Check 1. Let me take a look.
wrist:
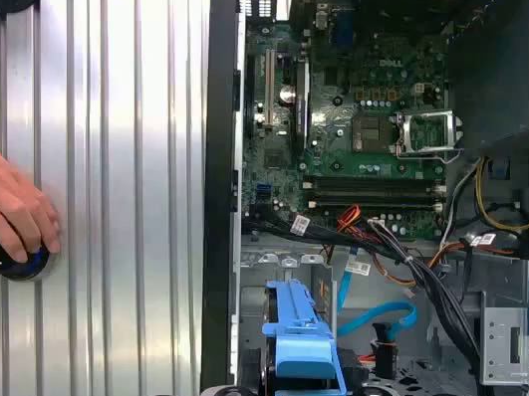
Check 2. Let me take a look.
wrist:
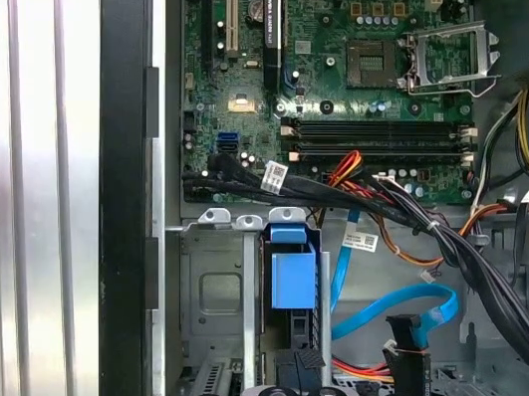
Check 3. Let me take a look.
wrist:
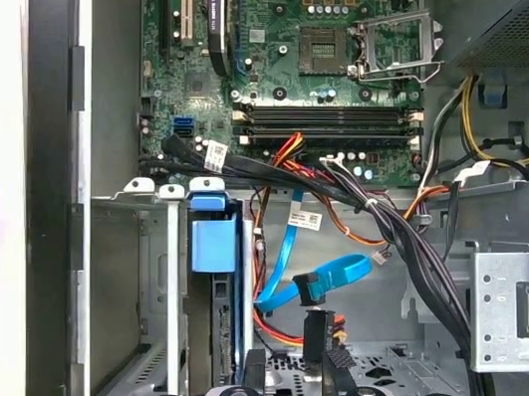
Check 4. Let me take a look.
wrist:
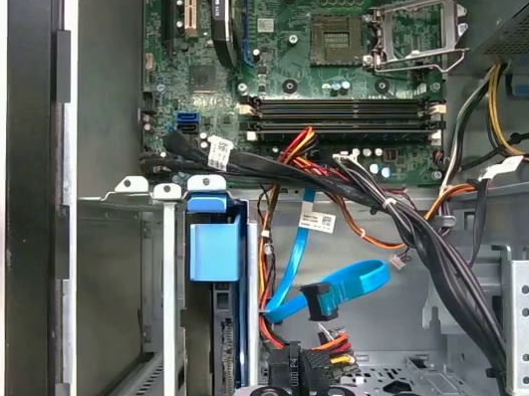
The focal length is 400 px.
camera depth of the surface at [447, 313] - 10.6in.
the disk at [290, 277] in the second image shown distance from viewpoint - 7.3in.
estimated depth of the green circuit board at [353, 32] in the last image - 12.9in.
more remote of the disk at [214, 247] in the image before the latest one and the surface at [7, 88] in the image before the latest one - The surface at [7, 88] in the image before the latest one.
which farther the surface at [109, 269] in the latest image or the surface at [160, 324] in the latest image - The surface at [160, 324] in the latest image.
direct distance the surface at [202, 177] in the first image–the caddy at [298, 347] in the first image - 14.5in.
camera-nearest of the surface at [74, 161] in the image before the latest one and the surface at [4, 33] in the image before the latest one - The surface at [74, 161] in the image before the latest one.
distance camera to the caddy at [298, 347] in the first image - 4.6in.
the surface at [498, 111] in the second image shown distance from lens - 13.6in.
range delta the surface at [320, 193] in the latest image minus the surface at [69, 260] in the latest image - 5.6in.
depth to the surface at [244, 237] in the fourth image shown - 7.5in.
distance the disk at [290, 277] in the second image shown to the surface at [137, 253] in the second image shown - 2.8in.
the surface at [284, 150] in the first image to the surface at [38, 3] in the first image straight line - 13.7in.
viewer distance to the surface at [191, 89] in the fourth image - 12.9in.
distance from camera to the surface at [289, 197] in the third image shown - 13.9in.
